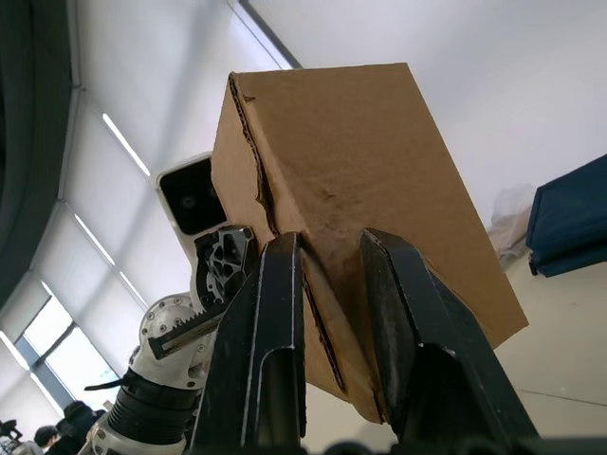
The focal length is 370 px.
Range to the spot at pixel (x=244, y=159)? 12.0 cm
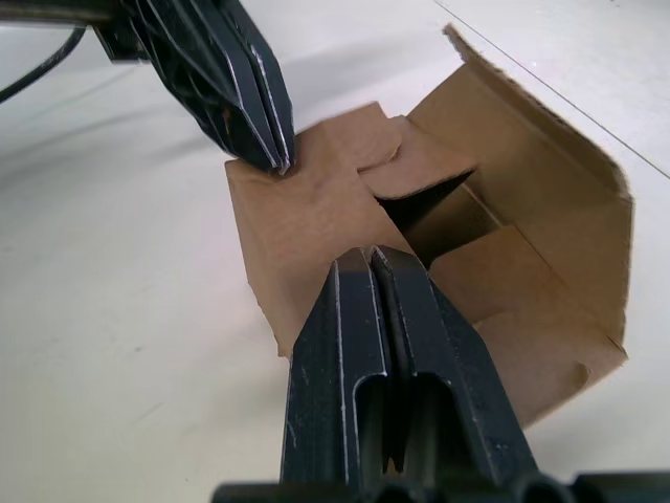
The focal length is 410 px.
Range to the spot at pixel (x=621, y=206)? 8.5 cm
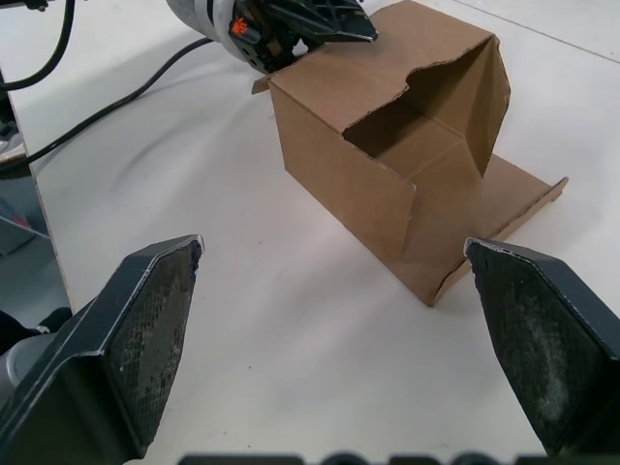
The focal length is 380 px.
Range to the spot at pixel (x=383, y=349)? 17.8 cm
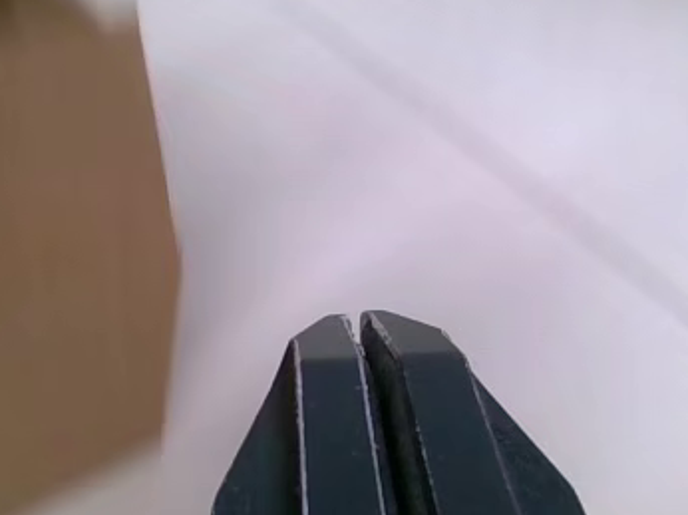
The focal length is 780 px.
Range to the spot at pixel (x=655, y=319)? 26.2 cm
